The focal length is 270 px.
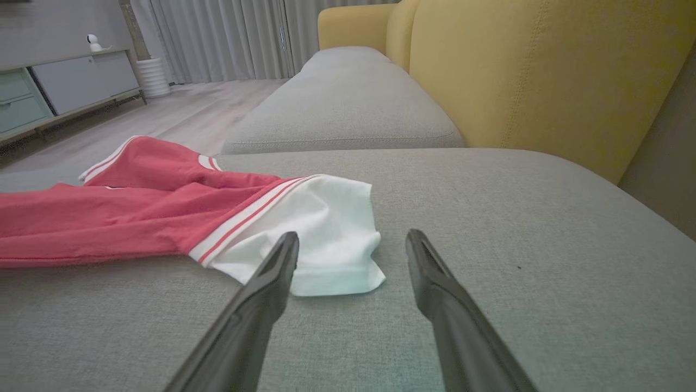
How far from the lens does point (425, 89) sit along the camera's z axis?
1040mm

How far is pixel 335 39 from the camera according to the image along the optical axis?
7.997 ft

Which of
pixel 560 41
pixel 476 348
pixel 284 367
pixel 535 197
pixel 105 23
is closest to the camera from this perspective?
pixel 476 348

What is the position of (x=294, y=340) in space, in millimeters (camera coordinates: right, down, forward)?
(-32, 73, 160)

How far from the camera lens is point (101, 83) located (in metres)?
2.063

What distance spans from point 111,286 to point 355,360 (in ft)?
0.609

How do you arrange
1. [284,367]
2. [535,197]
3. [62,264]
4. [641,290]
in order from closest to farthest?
[284,367] → [641,290] → [62,264] → [535,197]

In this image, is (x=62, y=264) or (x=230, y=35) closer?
(x=62, y=264)

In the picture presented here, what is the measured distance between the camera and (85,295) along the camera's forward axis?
0.187 m

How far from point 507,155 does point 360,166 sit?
0.224 m

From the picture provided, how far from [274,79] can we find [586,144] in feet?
11.305

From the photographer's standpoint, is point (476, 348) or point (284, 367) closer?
point (476, 348)

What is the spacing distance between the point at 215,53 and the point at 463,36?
3580 millimetres

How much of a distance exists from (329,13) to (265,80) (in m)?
1.238

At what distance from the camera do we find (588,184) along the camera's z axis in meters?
0.310

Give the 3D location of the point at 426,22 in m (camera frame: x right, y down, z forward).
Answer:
(0.307, -0.778, 1.046)

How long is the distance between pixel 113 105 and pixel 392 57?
2694 millimetres

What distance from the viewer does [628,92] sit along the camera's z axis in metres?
0.437

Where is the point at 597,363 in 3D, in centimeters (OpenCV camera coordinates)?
(14.1, 8.2, 14.5)

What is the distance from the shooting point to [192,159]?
0.280 meters

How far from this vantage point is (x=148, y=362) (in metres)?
0.151

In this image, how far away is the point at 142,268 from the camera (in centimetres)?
20.5

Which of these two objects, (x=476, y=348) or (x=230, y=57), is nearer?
(x=476, y=348)
